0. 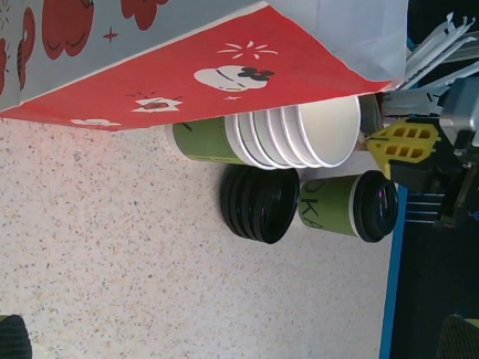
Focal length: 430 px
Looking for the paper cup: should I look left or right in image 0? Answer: right
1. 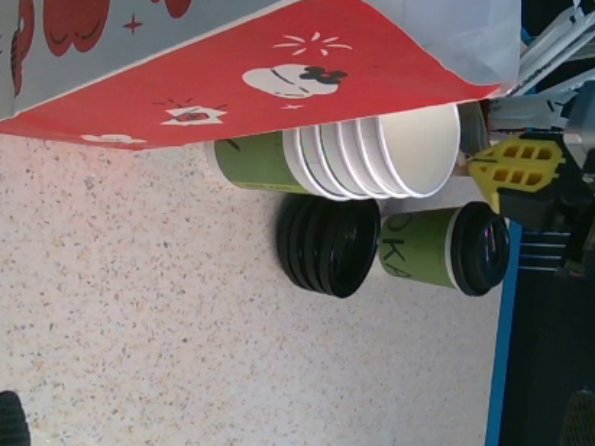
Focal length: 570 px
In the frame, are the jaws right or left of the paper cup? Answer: left
